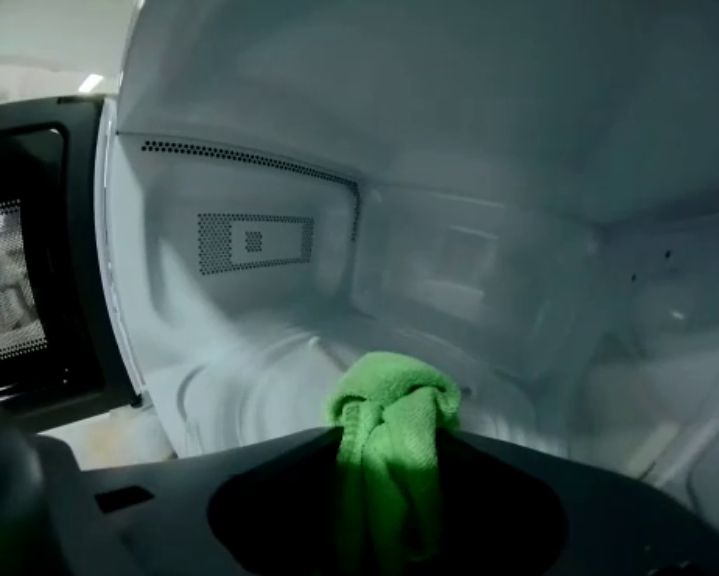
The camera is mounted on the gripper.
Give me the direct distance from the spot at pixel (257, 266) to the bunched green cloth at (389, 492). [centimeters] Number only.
23.9
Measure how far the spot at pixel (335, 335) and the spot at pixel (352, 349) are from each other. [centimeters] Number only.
3.0
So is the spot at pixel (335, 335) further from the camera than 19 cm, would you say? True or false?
true
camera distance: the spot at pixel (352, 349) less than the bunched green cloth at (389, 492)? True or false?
false
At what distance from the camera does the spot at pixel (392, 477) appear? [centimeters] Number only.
7.1
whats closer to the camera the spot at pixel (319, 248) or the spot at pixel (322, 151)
spot at pixel (322, 151)
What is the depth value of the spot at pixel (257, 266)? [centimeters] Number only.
24.9
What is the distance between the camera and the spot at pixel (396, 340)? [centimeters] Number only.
27.5
